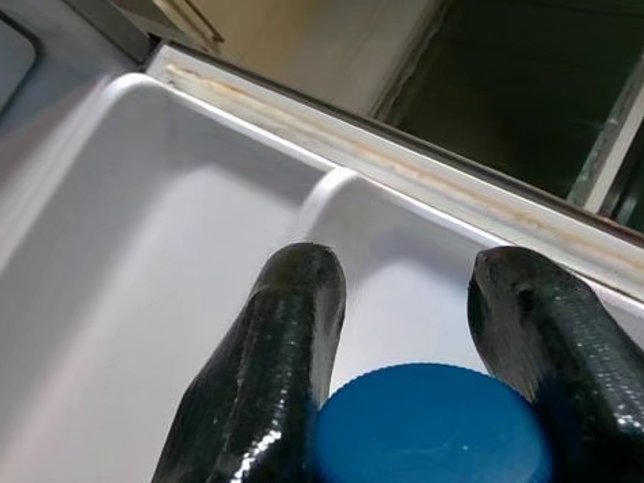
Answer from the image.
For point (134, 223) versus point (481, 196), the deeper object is point (134, 223).
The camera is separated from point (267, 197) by 31.0 cm.
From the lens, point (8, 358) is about 30.9 cm away.
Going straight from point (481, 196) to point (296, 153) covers 10.6 cm.
